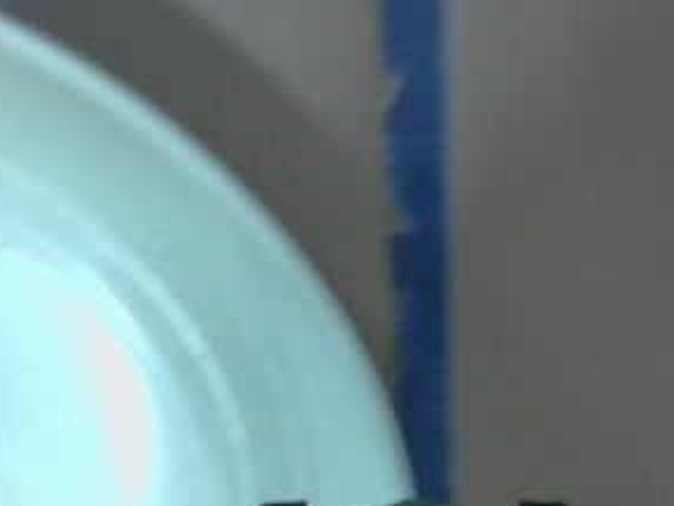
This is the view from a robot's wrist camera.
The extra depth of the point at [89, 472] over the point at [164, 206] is 1.1 in.
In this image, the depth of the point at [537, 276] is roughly 7.0 in.
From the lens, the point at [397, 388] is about 7.3 in away.
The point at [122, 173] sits 6.2 in from the camera.
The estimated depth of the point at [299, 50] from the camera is 6.5 in.
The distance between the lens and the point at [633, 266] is 6.9 in.
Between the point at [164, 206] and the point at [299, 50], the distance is 1.2 in.
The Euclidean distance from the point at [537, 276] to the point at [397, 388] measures 1.2 in.
